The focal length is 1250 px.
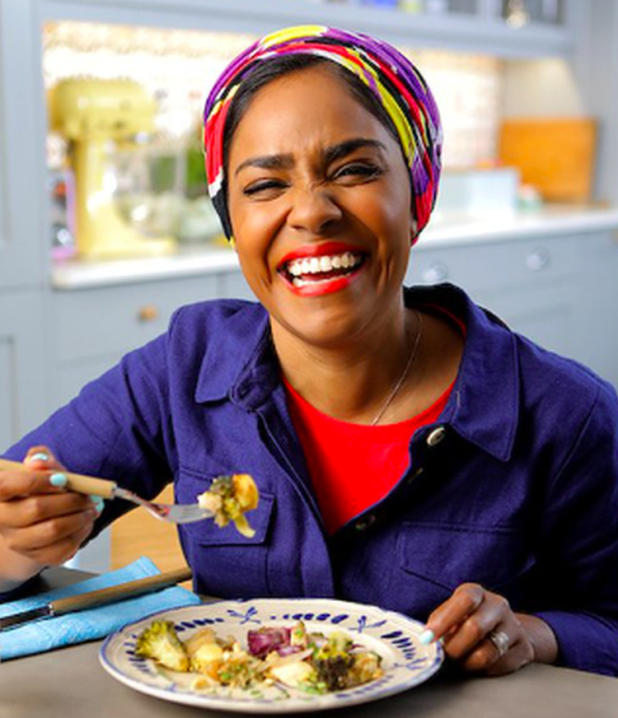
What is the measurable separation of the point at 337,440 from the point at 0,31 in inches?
78.0

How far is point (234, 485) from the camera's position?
117cm

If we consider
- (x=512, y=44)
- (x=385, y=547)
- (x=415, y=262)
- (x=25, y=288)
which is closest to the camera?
(x=385, y=547)

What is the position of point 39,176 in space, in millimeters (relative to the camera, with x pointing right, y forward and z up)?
(-687, 3181, 465)

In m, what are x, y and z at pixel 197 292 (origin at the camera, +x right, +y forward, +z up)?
(-0.31, 3.49, 0.19)

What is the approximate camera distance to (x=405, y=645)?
3.67 ft

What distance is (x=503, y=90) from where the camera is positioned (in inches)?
226

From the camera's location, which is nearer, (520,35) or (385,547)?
(385,547)

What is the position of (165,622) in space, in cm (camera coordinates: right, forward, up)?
(-13, 113, -24)

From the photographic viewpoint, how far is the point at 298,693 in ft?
3.31

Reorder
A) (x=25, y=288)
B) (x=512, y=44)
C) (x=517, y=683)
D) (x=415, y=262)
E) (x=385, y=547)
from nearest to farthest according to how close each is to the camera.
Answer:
(x=517, y=683)
(x=385, y=547)
(x=25, y=288)
(x=415, y=262)
(x=512, y=44)

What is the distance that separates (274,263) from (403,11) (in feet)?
10.9

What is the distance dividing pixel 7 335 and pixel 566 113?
129 inches

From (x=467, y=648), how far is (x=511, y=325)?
368cm

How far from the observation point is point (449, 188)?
5.05m

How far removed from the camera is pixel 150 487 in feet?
5.21

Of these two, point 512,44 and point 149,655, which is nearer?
point 149,655

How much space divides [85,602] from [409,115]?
66cm

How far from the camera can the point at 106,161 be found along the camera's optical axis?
3.66 metres

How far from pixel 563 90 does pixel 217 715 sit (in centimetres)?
489

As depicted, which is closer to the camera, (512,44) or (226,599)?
(226,599)

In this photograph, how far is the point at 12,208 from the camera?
3128mm

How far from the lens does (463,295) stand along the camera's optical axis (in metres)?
1.54
